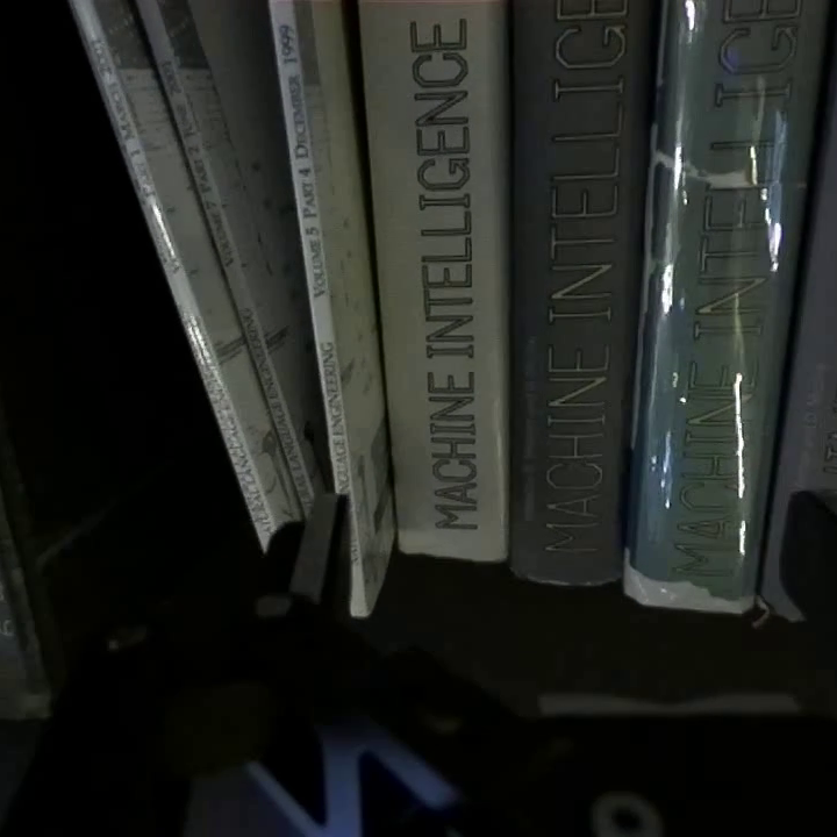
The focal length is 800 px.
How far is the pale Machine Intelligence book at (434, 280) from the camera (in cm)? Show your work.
Real size ≈ 4.0 cm
Endpoints: (378, 282), (507, 279)
Size in the image = √((507 - 378)² + (282 - 279)²) = 129 px
Distance from the camera = focal length · real size / size in the image = 800 · 4.0 / 129 = 24.8 cm
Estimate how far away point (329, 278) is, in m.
0.204
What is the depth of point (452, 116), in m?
0.225
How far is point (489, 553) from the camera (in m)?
0.285
